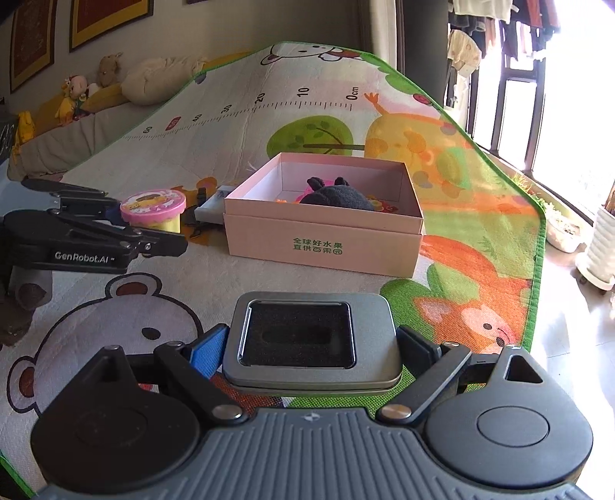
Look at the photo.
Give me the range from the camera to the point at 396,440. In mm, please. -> 48
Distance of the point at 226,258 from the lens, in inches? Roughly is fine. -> 12
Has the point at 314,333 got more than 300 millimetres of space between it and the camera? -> No.
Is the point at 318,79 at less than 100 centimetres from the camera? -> Yes.
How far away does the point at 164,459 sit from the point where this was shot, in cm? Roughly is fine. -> 4
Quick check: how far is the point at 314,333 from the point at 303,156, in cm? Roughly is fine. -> 36
